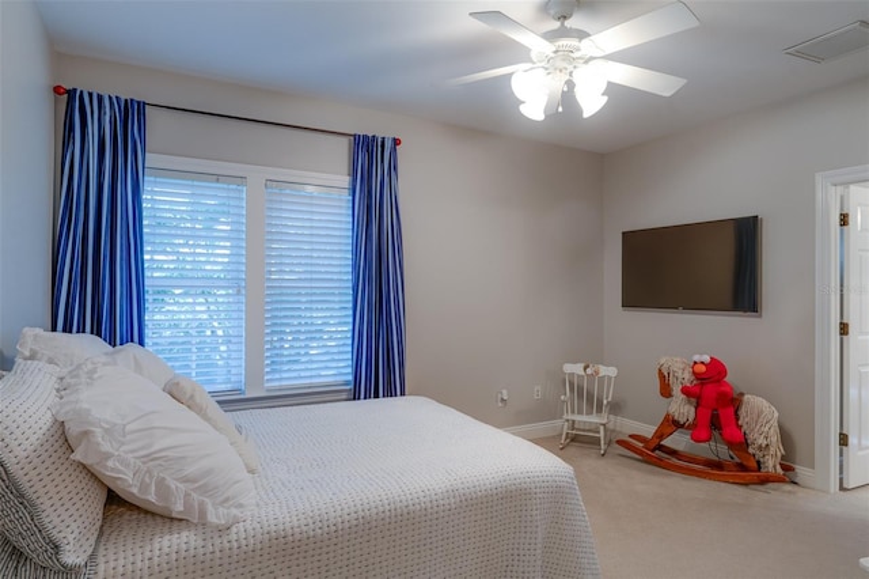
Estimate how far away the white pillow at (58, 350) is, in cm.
185.6
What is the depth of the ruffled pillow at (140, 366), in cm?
204.3
